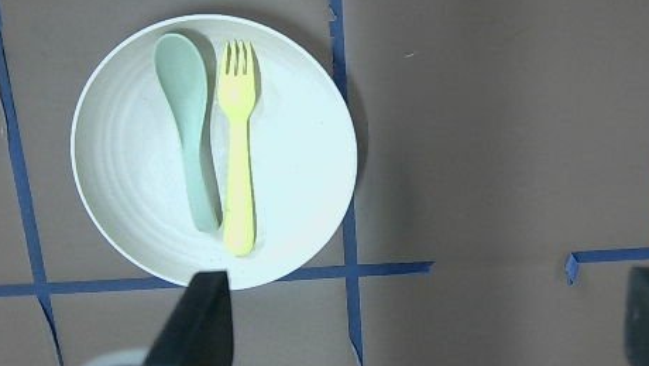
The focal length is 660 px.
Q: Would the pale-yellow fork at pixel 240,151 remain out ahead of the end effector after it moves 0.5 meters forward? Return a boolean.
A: False
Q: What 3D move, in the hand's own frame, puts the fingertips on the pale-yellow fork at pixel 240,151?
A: The hand-frame displacement from the fingertips to the pale-yellow fork at pixel 240,151 is 11.9 centimeters left, 4.5 centimeters down and 31.2 centimeters forward.
